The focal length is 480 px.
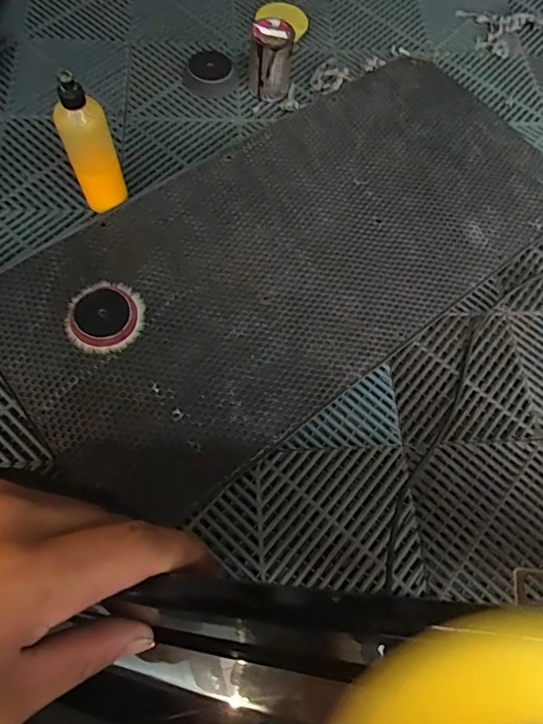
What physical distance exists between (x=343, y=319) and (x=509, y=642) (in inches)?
23.25

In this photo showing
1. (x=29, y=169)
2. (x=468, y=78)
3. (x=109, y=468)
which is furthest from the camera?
(x=468, y=78)

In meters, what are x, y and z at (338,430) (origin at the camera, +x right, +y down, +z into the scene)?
(0.092, 0.095, 0.662)

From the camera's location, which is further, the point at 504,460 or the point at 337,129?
the point at 337,129

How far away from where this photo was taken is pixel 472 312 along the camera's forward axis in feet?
2.42

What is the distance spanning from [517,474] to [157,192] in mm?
682

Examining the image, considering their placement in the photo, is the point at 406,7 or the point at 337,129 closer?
the point at 337,129

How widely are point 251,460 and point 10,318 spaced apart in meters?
0.39

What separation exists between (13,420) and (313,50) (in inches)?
34.14

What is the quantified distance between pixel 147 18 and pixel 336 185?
1.776 feet

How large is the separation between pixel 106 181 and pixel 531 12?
0.97 m

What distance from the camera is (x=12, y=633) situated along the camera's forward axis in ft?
0.49

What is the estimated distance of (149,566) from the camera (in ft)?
0.57

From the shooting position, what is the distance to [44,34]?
939 millimetres

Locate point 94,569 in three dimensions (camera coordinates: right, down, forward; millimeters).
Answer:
(-59, 69, 161)

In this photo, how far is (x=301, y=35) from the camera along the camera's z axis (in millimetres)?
940

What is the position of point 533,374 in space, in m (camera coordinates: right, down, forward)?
(0.384, 0.018, 0.710)

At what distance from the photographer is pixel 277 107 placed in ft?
2.88

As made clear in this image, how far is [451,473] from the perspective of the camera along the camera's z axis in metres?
0.65

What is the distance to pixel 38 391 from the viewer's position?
0.64 m

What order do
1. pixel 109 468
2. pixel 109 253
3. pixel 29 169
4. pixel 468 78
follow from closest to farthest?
pixel 109 468 < pixel 109 253 < pixel 29 169 < pixel 468 78

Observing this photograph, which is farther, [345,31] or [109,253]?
[345,31]

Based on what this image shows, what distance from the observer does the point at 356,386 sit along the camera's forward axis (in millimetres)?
678
